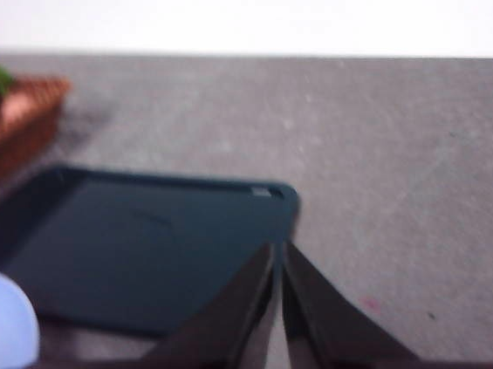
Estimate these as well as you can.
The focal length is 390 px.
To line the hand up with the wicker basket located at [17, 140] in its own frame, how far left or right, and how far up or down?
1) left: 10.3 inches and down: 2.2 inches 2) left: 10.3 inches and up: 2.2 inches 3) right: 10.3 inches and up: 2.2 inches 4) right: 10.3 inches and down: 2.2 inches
1
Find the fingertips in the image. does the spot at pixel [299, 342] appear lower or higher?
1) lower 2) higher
1
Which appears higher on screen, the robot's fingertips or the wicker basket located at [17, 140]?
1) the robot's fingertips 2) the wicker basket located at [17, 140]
2
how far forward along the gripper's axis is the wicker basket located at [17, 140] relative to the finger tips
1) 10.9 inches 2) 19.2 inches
1
